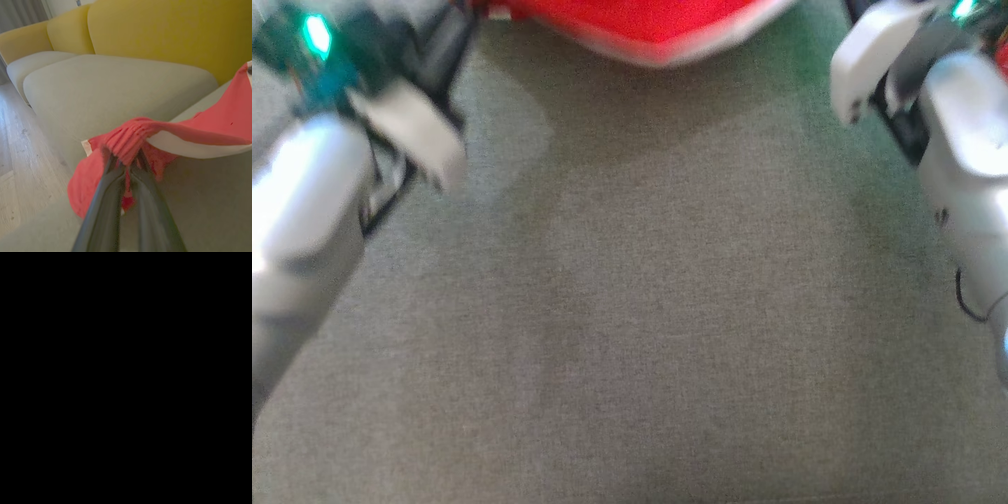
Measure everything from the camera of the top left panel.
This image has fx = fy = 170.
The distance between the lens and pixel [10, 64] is 74.9 in.
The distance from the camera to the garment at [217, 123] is 9.4 in.
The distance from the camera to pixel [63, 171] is 32.7 in.
